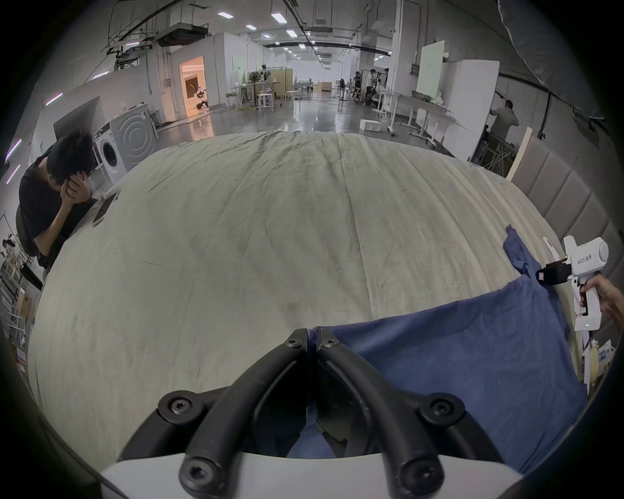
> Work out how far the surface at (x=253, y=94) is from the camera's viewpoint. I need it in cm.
392.8 cm
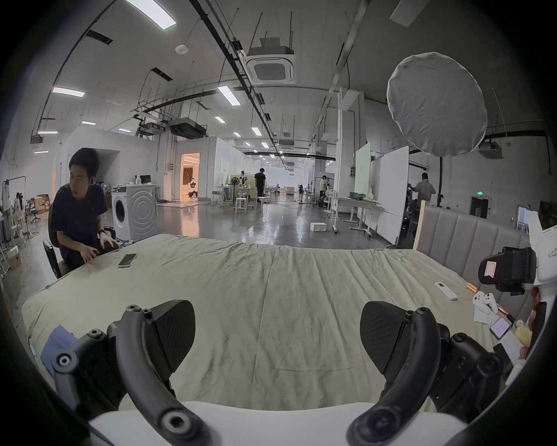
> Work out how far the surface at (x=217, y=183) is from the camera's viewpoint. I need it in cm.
676.4 cm
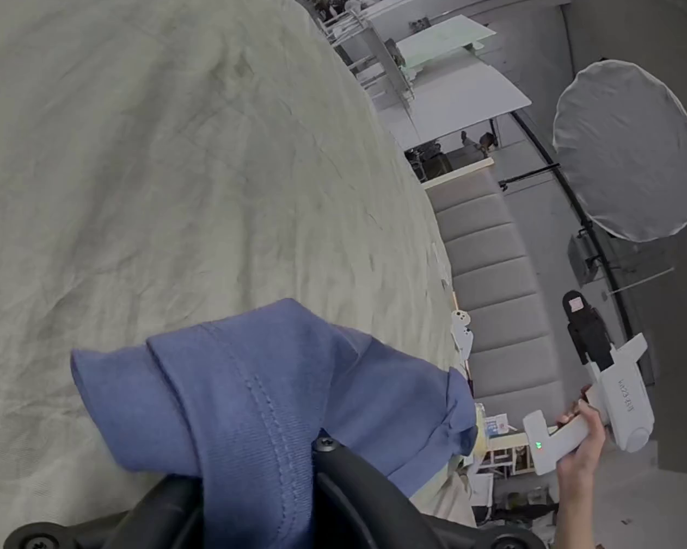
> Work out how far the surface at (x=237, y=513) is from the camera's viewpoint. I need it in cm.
6.1 cm
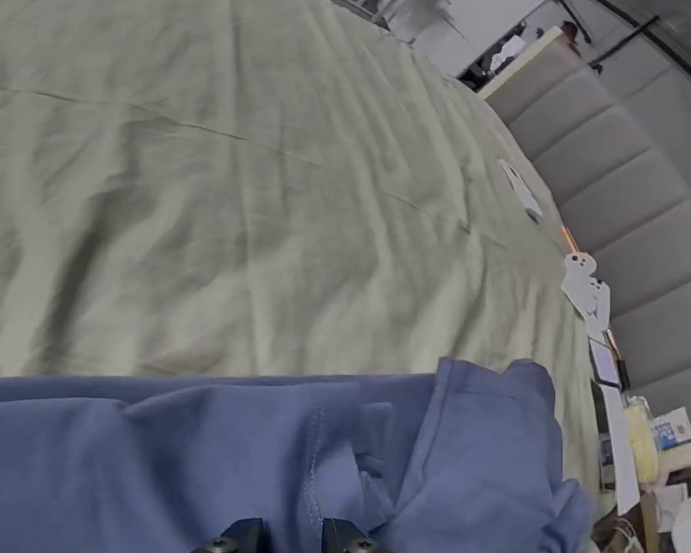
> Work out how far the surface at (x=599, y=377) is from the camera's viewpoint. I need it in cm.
52.5 cm
